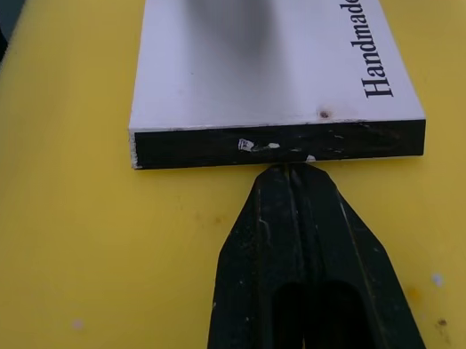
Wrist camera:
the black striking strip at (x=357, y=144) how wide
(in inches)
0.4 in
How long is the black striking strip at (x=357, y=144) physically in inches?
3.3 in
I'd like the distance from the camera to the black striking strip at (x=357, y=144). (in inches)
3.9 in
